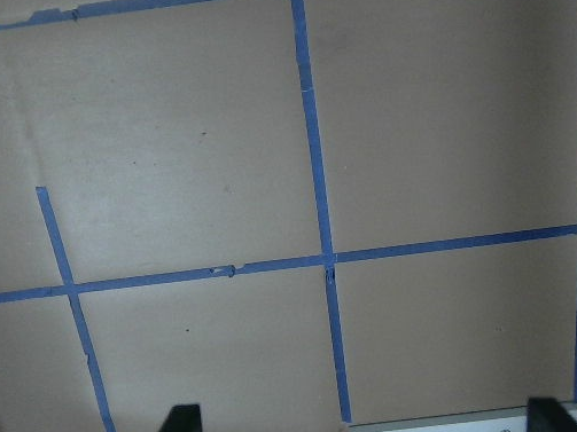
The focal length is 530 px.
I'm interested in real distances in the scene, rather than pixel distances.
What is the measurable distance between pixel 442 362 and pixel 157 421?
30.3 centimetres

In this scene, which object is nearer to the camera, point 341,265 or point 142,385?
point 341,265

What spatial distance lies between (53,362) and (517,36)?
1.748 feet

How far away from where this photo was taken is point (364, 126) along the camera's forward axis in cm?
46.1

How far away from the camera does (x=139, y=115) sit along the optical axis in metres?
0.47

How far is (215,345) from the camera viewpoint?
0.54 meters

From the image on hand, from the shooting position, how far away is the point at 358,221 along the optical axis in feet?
1.60

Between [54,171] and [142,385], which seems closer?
[54,171]

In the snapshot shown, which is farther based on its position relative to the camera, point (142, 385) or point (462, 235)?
point (142, 385)

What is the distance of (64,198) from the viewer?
49.6 centimetres

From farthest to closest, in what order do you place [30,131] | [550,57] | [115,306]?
[115,306]
[30,131]
[550,57]

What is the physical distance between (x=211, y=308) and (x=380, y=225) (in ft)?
0.60

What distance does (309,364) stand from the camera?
538mm

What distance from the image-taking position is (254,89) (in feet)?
1.50

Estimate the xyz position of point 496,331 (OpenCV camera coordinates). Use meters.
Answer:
(0.206, 0.115, 0.517)

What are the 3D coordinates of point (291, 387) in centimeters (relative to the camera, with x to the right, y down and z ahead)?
(0.4, 17.7, 54.8)

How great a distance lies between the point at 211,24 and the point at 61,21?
0.12 meters

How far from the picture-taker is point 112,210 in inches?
19.56

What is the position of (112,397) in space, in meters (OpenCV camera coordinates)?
(-0.181, 0.187, 0.561)

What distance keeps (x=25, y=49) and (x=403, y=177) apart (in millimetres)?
336

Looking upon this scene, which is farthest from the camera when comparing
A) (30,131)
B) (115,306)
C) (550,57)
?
(115,306)

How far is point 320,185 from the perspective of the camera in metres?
0.48

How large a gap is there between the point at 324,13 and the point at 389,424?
41.1 centimetres
